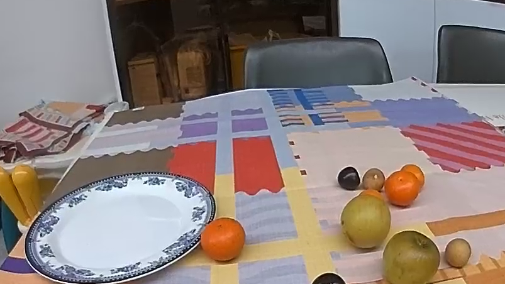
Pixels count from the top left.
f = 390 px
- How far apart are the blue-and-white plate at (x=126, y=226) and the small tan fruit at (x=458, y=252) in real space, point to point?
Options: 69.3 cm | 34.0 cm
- 34.0 cm
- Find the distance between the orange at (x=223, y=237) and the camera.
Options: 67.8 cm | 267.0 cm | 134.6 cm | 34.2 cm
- 34.2 cm
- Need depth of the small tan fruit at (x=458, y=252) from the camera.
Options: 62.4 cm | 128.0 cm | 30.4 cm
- 30.4 cm
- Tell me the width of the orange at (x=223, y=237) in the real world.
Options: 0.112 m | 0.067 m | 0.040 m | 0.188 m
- 0.040 m
